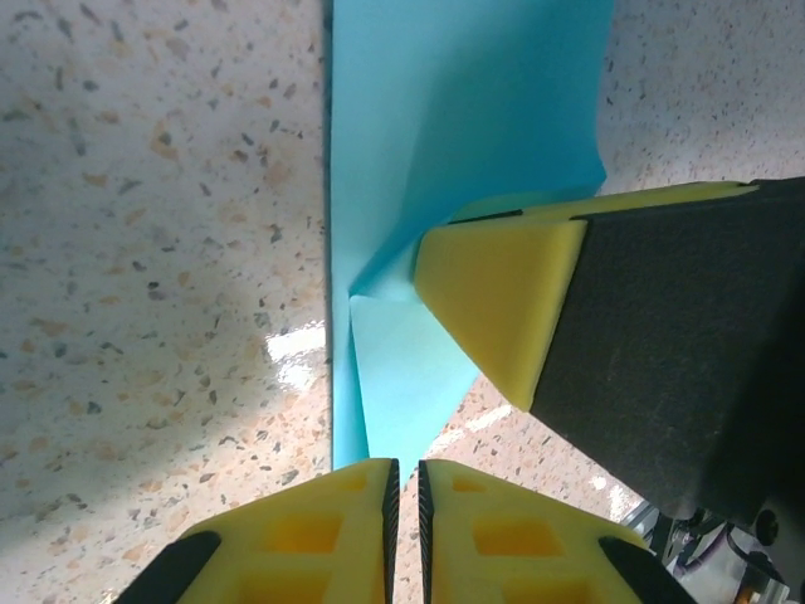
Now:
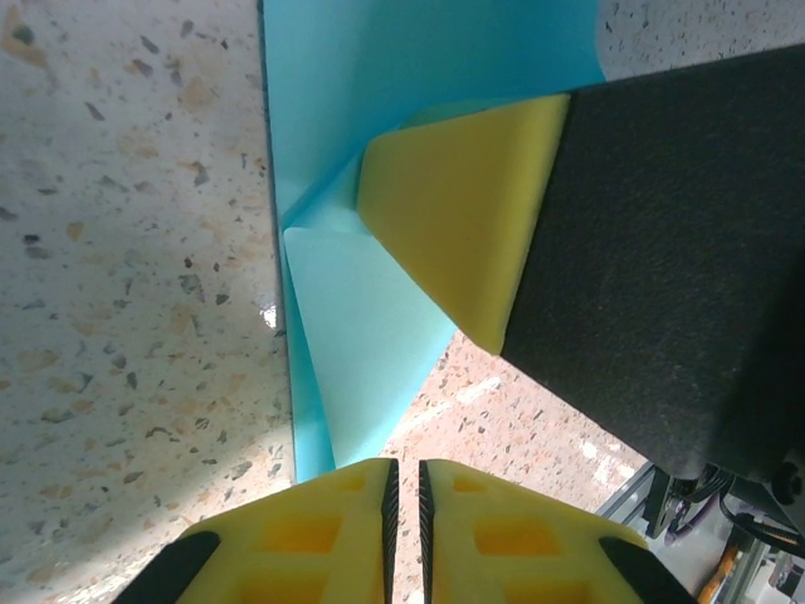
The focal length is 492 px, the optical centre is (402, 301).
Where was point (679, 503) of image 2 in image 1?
[686, 536]
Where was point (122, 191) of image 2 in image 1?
[219, 248]
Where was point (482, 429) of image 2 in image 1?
[494, 452]
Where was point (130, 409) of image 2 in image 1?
[209, 420]
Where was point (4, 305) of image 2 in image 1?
[130, 335]
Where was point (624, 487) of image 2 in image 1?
[630, 516]
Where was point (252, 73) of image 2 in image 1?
[319, 155]
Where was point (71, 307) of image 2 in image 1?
[175, 337]
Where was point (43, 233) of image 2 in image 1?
[161, 280]
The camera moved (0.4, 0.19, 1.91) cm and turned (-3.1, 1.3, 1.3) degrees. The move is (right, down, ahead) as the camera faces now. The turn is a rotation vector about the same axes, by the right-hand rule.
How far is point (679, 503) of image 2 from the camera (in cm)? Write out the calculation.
In image 1: (686, 536)
Lens distortion: small
Corrected for the turn = (686, 536) rotated by (3.1, -1.3, -1.3) degrees = (670, 495)
Parallax in x = 670 - 679 = -9 px, too small to triangulate
Estimated depth ≈ 34.9 cm
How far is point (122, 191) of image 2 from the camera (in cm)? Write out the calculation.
In image 1: (219, 248)
Lens distortion: small
Corrected for the turn = (219, 248) rotated by (3.1, -1.3, -1.3) degrees = (203, 225)
Parallax in x = 203 - 122 = 81 px
Pixels from centre = 203 - 402 = -199 px
Depth = (focal length × move right - pixels from centre × move ahead) / parallax = (492 × 0.4 - (-199) × 1.91) / 81 = (196.8 - (-380.09)) / 81 = 576.89 / 81 = 7.1 cm
